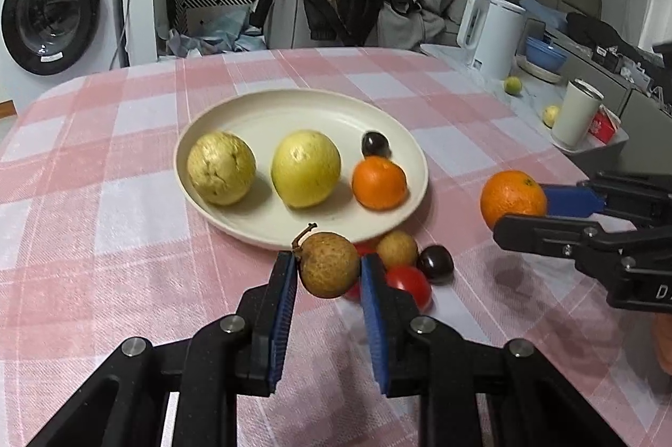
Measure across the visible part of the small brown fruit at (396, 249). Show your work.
Real size ≈ 2.5 cm
Opposite edges: (377, 252), (417, 246)
Size in the image = sqrt((417 - 377)^2 + (252 - 246)^2) = 40 px
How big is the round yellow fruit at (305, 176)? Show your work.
Real size ≈ 5.2 cm
Opposite edges: (305, 130), (305, 207)
Size in the image = 207 - 130 = 77 px
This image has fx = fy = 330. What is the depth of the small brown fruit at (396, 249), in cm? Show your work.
Depth = focal length * real size / size in the image = 330 * 2.5 / 40 = 20.6 cm
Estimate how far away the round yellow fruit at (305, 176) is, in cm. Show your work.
Depth = focal length * real size / size in the image = 330 * 5.2 / 77 = 22.3 cm
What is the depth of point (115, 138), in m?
0.28
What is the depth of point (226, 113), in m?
0.29
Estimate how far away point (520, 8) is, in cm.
70.8
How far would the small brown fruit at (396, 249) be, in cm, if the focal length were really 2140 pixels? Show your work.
Depth = focal length * real size / size in the image = 2140 * 2.5 / 40 = 133.8 cm
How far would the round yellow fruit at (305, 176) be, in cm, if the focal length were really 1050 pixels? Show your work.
Depth = focal length * real size / size in the image = 1050 * 5.2 / 77 = 70.9 cm
